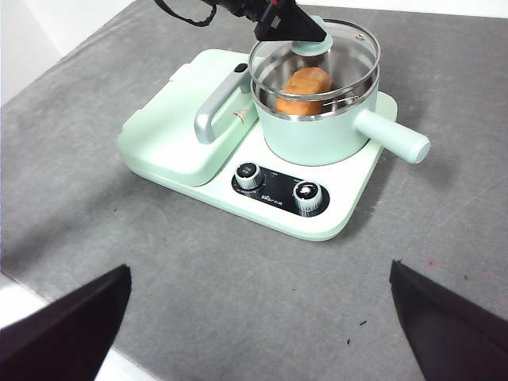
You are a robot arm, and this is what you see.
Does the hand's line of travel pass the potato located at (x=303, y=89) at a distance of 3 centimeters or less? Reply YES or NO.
NO
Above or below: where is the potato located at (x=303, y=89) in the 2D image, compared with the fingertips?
above
